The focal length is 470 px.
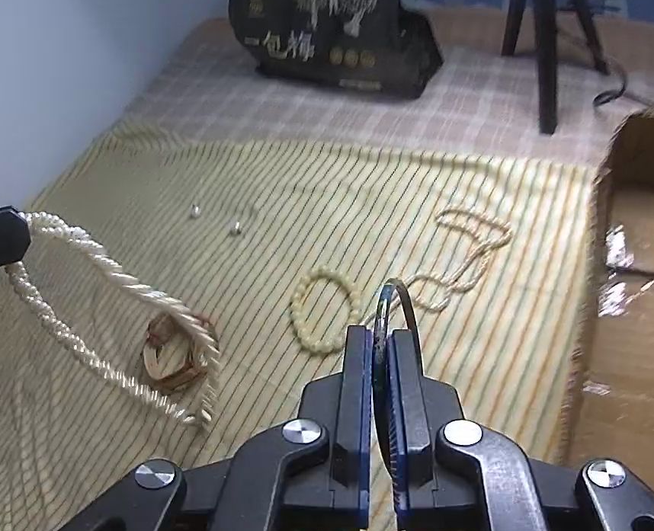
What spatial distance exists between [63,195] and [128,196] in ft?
0.40

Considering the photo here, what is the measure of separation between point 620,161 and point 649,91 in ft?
0.46

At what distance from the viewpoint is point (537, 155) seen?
1.107ft

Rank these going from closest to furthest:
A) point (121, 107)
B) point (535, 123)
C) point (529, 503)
1. point (529, 503)
2. point (535, 123)
3. point (121, 107)

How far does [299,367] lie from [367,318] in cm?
5.5

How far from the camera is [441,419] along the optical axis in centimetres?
8.8

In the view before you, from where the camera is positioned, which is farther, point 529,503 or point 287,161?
point 287,161

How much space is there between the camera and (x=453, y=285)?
297 mm

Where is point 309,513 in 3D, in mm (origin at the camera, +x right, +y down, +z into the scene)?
(-4, 42, 71)

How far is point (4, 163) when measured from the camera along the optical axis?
1.557ft

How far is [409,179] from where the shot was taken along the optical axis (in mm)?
360

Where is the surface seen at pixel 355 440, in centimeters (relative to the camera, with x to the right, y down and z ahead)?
(0.5, 3.2, 8.2)

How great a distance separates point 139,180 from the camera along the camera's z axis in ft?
1.57

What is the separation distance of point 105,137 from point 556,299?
0.53m

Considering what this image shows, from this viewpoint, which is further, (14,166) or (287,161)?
(14,166)

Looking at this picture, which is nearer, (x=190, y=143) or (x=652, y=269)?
(x=652, y=269)

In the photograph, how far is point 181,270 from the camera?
0.38 m

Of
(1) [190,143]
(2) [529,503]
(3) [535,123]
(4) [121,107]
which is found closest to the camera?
(2) [529,503]

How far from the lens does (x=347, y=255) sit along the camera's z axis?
33.9 cm

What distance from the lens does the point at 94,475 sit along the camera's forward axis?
0.981 ft

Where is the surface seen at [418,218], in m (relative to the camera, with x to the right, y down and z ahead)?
(0.067, -0.034, 0.337)

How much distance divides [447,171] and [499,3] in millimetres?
334

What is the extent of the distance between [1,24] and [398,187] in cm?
50.4
